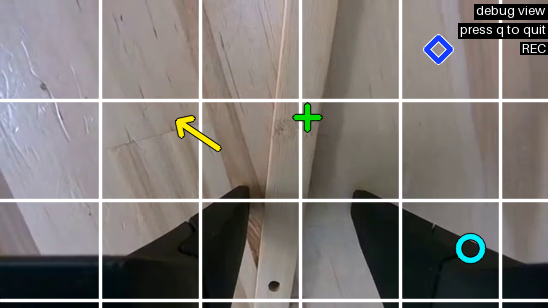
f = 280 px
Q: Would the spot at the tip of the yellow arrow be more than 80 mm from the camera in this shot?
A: yes
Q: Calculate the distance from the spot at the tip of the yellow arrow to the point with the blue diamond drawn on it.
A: about 95 mm
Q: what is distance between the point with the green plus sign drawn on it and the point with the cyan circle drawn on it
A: about 58 mm
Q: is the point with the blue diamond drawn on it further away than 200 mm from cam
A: no
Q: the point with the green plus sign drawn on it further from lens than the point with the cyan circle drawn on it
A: yes
